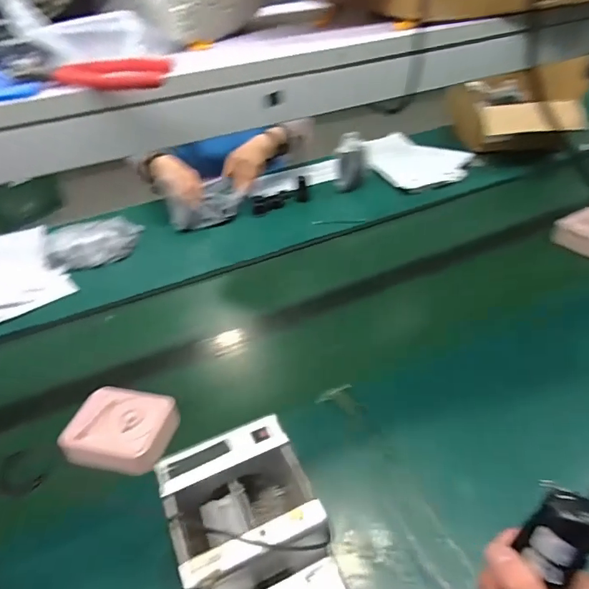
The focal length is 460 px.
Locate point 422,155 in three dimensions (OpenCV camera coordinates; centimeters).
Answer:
(35.8, -38.9, 128.8)

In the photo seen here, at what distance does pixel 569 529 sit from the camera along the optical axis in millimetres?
298

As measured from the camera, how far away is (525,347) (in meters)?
0.69

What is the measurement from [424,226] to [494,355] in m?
0.68

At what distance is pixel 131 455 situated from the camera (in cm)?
57.5

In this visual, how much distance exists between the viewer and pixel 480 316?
764mm

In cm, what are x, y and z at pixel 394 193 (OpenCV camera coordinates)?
(25.9, -26.1, 118.8)

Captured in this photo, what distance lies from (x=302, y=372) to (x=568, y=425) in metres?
0.46

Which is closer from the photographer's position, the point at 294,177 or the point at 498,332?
the point at 498,332

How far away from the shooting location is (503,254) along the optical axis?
0.76 metres

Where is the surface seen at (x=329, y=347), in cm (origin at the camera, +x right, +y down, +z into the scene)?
(6.9, 10.5, 91.6)

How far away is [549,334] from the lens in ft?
2.17

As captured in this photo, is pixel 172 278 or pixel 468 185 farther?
pixel 468 185

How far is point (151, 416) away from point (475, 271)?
22.39 inches

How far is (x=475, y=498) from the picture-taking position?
0.70m

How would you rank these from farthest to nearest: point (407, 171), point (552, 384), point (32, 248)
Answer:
point (407, 171) > point (32, 248) > point (552, 384)

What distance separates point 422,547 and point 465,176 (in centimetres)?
94.0

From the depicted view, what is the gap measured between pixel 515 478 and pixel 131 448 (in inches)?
21.32

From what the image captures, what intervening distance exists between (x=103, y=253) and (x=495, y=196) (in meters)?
1.04

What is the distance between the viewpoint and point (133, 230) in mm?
1054

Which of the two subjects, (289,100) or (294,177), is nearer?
(289,100)

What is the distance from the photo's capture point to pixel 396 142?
1.37 metres

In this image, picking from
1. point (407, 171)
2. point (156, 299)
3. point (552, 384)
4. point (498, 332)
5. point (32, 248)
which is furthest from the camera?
point (407, 171)
